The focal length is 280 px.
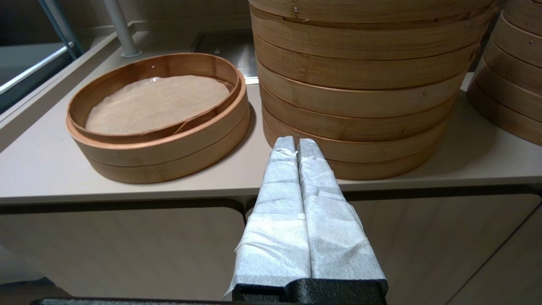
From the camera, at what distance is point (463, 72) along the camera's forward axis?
0.29m

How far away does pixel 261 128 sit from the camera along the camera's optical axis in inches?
17.88

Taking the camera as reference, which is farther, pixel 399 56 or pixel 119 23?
pixel 119 23

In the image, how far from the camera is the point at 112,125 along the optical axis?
0.43 m

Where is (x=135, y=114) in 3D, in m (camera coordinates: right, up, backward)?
(-0.225, 0.070, -0.453)

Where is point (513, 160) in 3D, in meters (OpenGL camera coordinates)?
(0.325, -0.006, -0.366)

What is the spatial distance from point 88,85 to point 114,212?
0.23 m

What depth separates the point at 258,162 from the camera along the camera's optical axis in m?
0.40

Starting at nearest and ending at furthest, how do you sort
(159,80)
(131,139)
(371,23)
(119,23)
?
(371,23)
(131,139)
(159,80)
(119,23)

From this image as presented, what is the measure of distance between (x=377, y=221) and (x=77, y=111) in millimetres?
489

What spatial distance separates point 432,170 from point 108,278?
608 millimetres

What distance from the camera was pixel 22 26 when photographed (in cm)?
85.2

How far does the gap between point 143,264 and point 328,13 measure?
0.50 m

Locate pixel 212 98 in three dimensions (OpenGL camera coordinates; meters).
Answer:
(-0.101, 0.099, -0.468)

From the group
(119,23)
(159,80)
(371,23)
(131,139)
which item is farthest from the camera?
(119,23)

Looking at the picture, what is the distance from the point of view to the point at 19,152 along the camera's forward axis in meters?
0.46

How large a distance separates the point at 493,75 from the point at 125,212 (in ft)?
1.89

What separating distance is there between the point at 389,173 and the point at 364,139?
0.07 meters

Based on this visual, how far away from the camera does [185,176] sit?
39.0 cm

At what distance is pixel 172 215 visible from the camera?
0.40 meters

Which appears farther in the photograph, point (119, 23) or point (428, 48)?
point (119, 23)

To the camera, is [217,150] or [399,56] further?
[217,150]

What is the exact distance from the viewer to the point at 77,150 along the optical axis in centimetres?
44.9
